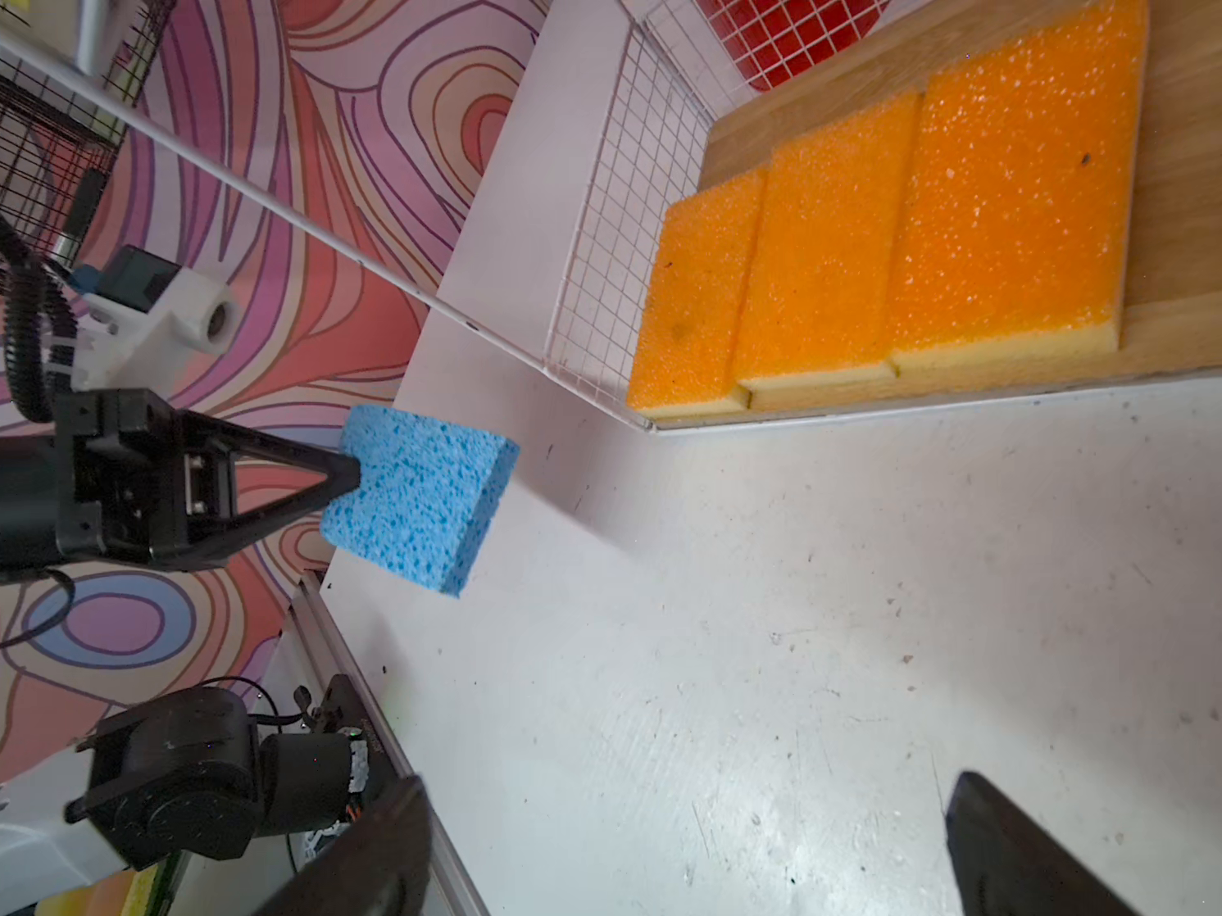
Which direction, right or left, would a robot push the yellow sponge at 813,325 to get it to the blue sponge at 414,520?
left

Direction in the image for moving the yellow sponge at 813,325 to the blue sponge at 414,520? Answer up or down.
down

